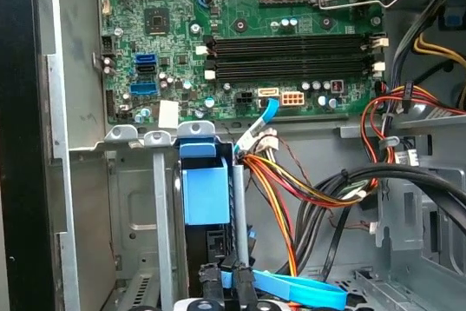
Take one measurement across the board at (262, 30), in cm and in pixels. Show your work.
Actual size ≈ 24.5 cm
Endpoints: (100, 33), (381, 28)
Size in pixels = √((381 - 100)² + (33 - 28)²) = 281 px
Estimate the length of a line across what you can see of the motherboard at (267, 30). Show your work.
Actual size ≈ 24.6 cm
Endpoints: (100, 33), (381, 28)
Size in pixels = √((381 - 100)² + (33 - 28)²) = 281 px
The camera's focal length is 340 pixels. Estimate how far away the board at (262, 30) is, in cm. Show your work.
Distance = focal length × actual size / size in pixels = 340 × 24.5 / 281 = 29.6 cm
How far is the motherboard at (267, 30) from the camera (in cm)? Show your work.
Distance = focal length × actual size / size in pixels = 340 × 24.6 / 281 = 29.8 cm
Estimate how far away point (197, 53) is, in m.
0.286
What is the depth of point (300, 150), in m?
0.315
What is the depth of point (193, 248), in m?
0.164
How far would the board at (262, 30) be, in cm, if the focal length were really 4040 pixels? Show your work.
Distance = focal length × actual size / size in pixels = 4040 × 24.5 / 281 = 352.2 cm
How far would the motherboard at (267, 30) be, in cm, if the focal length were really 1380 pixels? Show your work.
Distance = focal length × actual size / size in pixels = 1380 × 24.6 / 281 = 120.8 cm
